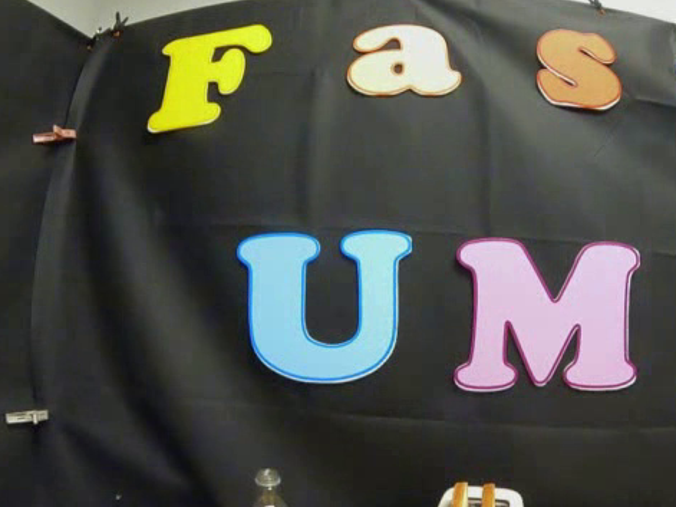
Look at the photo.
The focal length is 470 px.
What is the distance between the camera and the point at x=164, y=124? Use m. ~0.96 meters.
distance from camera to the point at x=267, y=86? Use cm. ~93 centimeters.
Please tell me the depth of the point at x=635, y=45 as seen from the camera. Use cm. ~80 centimeters.
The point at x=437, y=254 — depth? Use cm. ~82 centimeters.
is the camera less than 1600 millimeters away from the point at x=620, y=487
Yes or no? Yes.
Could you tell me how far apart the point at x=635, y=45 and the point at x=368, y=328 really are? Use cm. ~96 centimeters.
